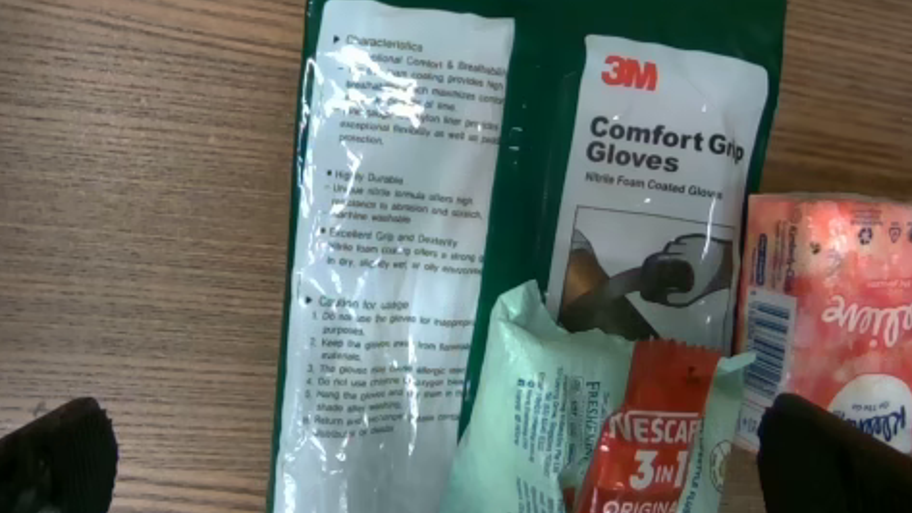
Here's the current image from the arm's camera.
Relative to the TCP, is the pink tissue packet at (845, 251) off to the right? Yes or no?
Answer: Yes
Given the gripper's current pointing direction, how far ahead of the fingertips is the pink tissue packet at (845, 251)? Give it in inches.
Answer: 2.9 in
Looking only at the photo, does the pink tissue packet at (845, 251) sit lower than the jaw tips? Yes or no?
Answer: No
